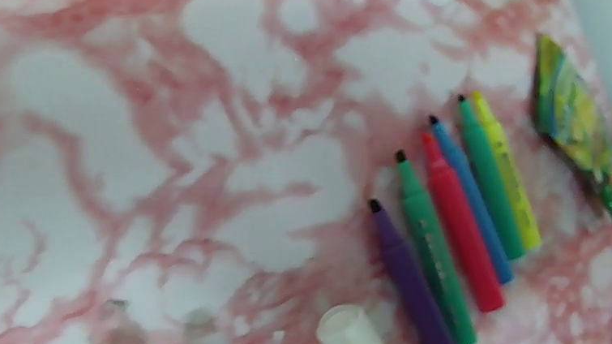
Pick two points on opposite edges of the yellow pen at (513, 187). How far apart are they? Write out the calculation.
Real size ≈ 11.5 cm
Edges: (480, 93), (535, 246)
Size in the image = √((535 - 480)² + (246 - 93)²) = 163 px
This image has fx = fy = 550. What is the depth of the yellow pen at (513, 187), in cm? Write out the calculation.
Depth = focal length × real size / size in the image = 550 × 11.5 / 163 = 38.8 cm
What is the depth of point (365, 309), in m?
0.273
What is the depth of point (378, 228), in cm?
28.2
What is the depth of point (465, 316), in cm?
30.3
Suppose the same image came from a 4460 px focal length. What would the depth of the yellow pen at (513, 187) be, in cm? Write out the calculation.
Depth = focal length × real size / size in the image = 4460 × 11.5 / 163 = 314.7 cm
